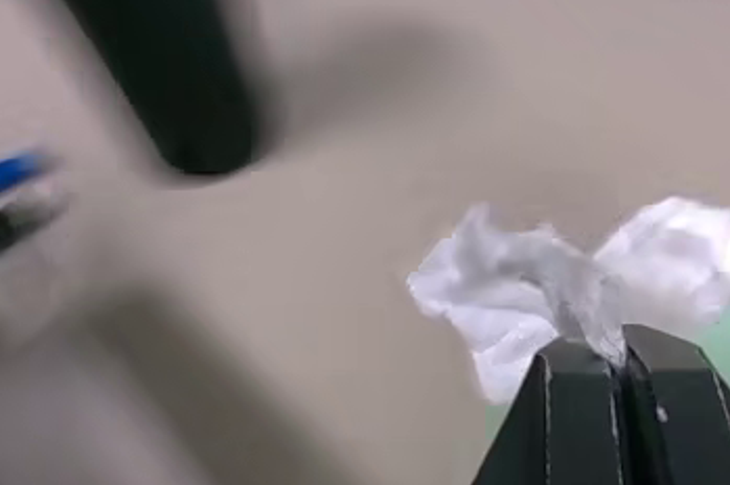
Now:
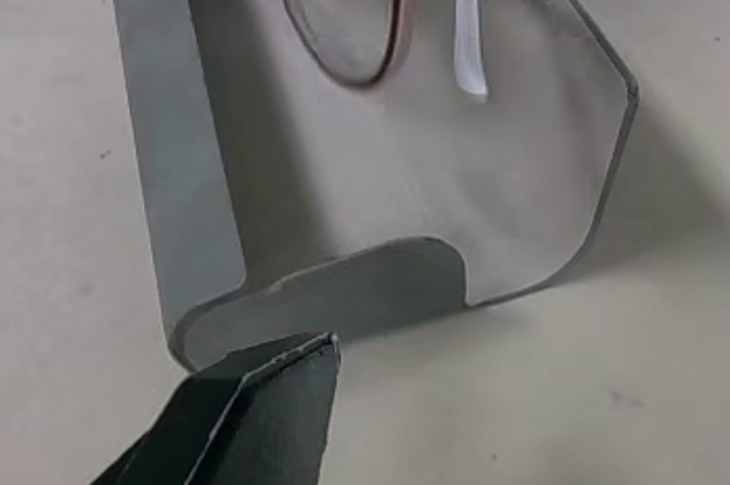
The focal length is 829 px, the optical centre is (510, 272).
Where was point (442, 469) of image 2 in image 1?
out of view
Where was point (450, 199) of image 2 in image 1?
out of view
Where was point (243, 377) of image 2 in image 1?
on the gripper
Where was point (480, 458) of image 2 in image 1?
out of view
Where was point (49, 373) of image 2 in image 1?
out of view
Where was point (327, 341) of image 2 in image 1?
on the gripper
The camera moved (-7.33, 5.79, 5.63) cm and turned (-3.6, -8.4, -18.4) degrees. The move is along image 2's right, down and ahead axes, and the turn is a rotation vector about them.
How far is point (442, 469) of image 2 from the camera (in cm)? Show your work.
Same point in image 1: out of view, so can't triangulate
Depth by eye ≈ 15.0 cm
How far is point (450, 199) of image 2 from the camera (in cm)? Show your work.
Same point in image 1: out of view, so can't triangulate
Depth by eye ≈ 18.9 cm
